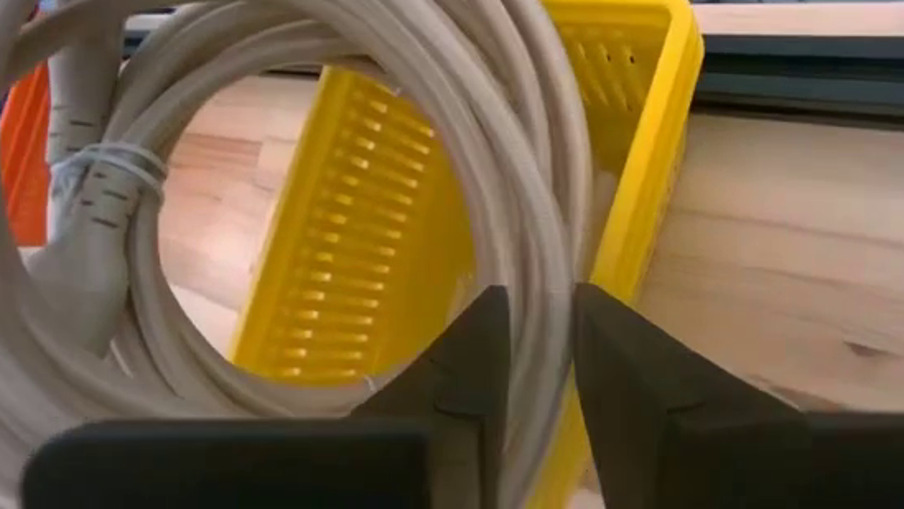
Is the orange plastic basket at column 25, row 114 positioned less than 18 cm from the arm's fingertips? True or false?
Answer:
False.
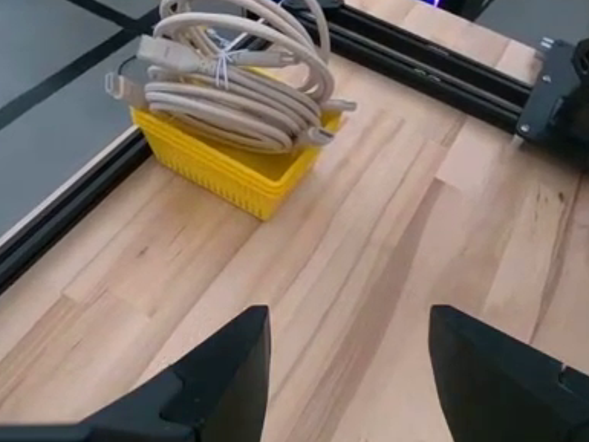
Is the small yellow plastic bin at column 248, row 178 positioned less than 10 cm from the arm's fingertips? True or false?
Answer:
False.
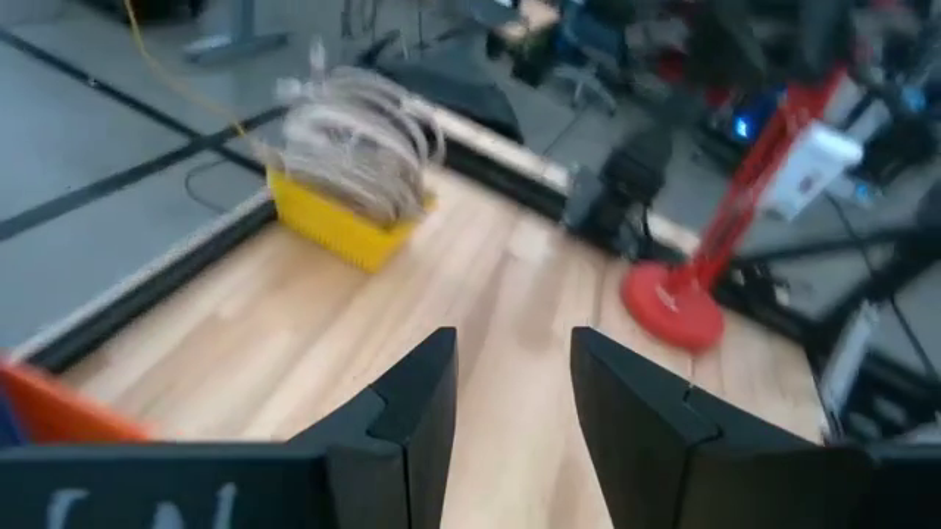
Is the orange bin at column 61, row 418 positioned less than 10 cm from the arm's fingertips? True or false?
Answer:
False.
